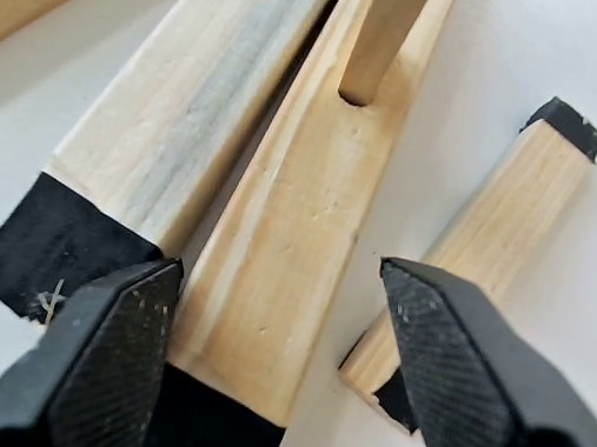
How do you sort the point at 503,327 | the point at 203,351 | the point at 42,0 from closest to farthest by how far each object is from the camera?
the point at 503,327 → the point at 203,351 → the point at 42,0

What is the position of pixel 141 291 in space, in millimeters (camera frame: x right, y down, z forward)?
(-34, 15, 77)

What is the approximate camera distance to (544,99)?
15.4cm

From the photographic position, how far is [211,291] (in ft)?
0.308

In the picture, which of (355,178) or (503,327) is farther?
(355,178)

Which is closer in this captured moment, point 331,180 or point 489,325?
point 489,325

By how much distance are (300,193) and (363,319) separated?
0.148 ft

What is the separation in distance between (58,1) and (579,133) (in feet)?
0.629

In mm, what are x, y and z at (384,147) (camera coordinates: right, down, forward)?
(27, -24, 116)

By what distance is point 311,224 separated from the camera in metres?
0.104

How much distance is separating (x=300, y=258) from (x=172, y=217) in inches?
1.48

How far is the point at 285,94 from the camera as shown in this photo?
12.6 centimetres

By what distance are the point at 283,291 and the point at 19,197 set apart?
0.264 feet

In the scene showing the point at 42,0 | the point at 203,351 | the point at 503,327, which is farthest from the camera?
the point at 42,0

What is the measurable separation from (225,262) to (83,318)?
39 mm

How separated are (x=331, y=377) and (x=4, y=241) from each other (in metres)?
0.097

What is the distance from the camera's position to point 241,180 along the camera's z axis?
108 millimetres

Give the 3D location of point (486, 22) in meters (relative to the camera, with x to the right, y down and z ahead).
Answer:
(0.081, -0.086, 0.161)

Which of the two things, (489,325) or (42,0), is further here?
(42,0)

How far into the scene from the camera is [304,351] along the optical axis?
0.093 metres

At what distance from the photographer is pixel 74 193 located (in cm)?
9.7

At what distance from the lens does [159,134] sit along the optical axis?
0.106m

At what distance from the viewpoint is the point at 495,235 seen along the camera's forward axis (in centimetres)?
11.9
